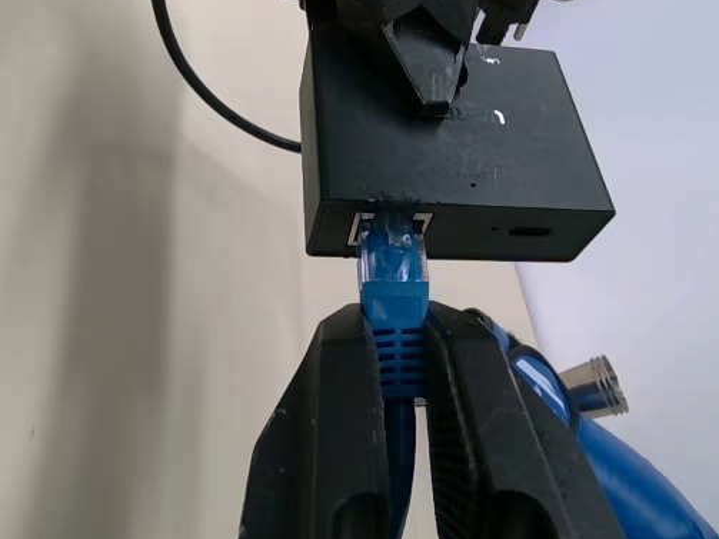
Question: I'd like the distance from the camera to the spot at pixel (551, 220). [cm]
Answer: 11.0 centimeters

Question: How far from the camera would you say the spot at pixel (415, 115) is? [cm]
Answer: 11.0 centimeters

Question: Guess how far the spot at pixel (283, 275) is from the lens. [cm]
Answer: 29.7 centimeters

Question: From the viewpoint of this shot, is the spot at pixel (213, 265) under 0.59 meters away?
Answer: Yep

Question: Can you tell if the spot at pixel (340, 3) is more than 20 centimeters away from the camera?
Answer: Nope

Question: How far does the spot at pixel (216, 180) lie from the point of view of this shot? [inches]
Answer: 11.0 inches

